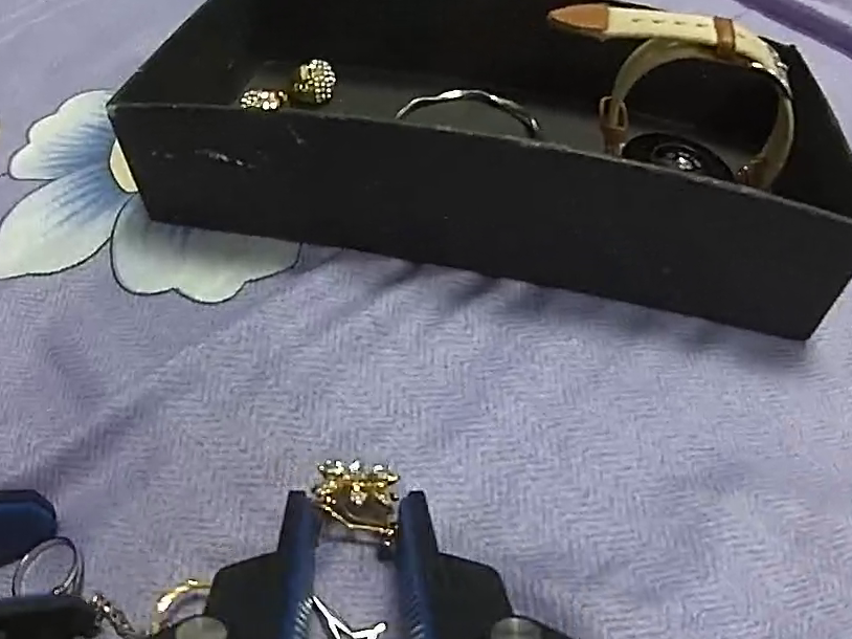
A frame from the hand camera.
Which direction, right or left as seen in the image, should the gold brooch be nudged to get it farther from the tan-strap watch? Left.
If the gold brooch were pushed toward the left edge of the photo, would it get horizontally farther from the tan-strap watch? Yes.
